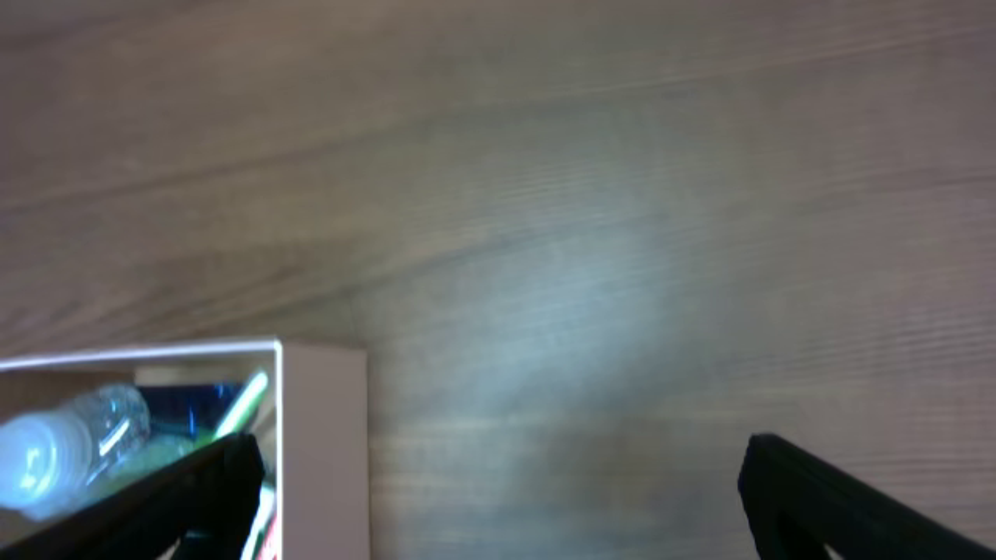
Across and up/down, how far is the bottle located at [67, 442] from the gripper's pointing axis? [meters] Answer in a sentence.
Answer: Move the gripper 0.20 metres to the left and 0.10 metres down.
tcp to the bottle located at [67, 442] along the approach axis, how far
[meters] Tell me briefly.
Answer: Something like 0.11 metres.
